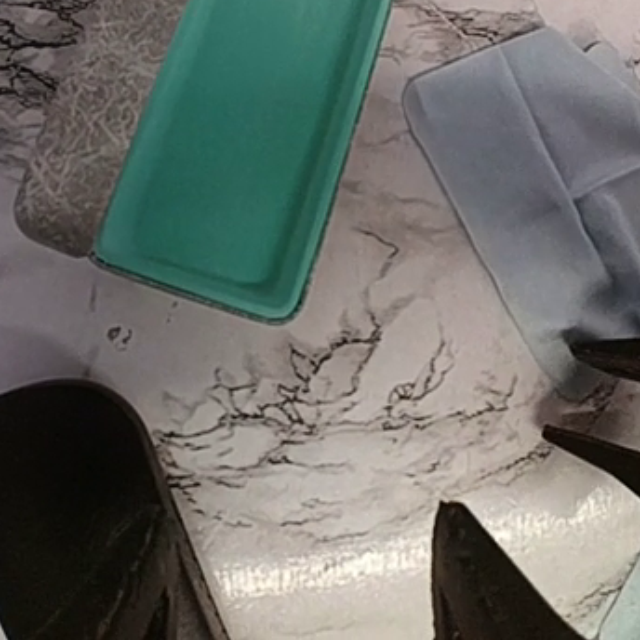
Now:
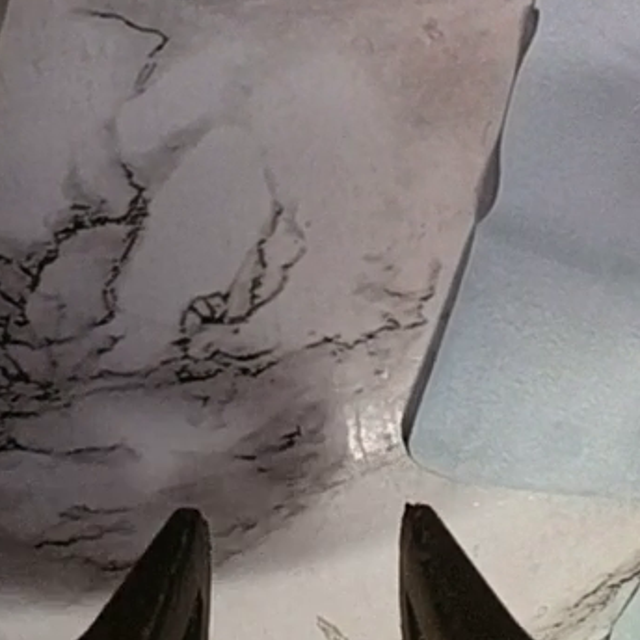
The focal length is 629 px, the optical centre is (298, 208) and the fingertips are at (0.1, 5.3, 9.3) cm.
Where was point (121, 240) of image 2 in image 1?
[365, 352]
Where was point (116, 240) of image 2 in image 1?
[362, 351]
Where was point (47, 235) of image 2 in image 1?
[327, 345]
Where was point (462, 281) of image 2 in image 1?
[526, 388]
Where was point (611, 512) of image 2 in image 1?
[603, 539]
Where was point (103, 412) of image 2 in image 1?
[340, 443]
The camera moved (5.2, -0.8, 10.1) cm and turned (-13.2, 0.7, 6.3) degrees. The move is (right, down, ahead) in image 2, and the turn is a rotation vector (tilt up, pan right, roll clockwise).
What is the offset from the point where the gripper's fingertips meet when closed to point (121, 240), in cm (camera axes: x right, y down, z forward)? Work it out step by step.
Match in image 1: (365, 352)
Lens distortion: small
Corrected for the turn = (365, 352) rotated by (13.2, -0.7, -6.3) degrees = (363, 197)
Disparity in x = 363 - 121 = 242 px
Pixels from centre = 363 - 298 = 65 px
Depth = (focal length * move right - pixels from centre * move ahead) / disparity = (629 * 5.2 - 65 * 10.1) / 242 = (3270.8 - 656.5) / 242 = 2614.3 / 242 = 10.8 cm
Right of the camera = (x - centre x) * depth / focal length = (121 - 298) * 10.8 / 629 = -3.0 cm
Down from the camera = (y - centre y) * depth / focal length = (240 - 208) * 10.8 / 629 = 0.5 cm
From the fingertips = (right, down, depth) - fingertips = (-3.0, 0.5, 10.8) - (0.1, 5.3, 9.3) = (-3.1, -4.8, 1.5) cm
Between the fingers? no
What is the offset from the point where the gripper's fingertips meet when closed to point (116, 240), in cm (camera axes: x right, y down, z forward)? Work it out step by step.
Match in image 1: (362, 351)
Lens distortion: small
Corrected for the turn = (362, 351) rotated by (13.2, -0.7, -6.3) degrees = (360, 197)
Disparity in x = 360 - 116 = 244 px
Pixels from centre = 360 - 298 = 62 px
Depth = (focal length * move right - pixels from centre * move ahead) / disparity = (629 * 5.2 - 62 * 10.1) / 244 = (3270.8 - 626.2) / 244 = 2644.6 / 244 = 10.8 cm
Right of the camera = (x - centre x) * depth / focal length = (116 - 298) * 10.8 / 629 = -3.1 cm
Down from the camera = (y - centre y) * depth / focal length = (240 - 208) * 10.8 / 629 = 0.5 cm
From the fingertips = (right, down, depth) - fingertips = (-3.1, 0.5, 10.8) - (0.1, 5.3, 9.3) = (-3.2, -4.8, 1.5) cm
Between the fingers? no
